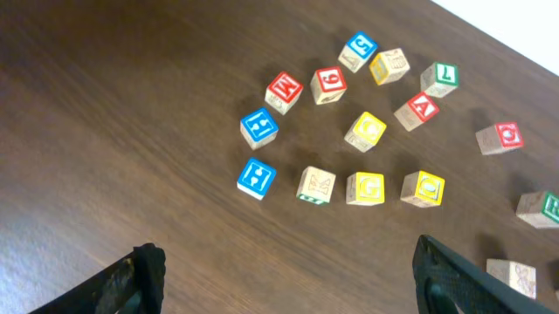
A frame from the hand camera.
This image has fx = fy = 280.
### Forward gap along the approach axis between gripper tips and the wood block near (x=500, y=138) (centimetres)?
24.2 centimetres

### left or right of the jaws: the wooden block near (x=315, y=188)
right

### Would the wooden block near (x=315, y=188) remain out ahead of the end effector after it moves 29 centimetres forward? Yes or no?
no

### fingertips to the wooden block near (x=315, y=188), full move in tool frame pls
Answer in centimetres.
right by 3.7 centimetres / down by 8.3 centimetres / forward by 17.4 centimetres

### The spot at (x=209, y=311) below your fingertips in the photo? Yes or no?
yes

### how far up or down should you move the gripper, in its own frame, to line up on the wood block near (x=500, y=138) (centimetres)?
down by 5.5 centimetres

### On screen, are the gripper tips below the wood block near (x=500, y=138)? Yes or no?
yes

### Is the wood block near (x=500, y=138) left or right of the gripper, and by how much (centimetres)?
right by 26.4 centimetres

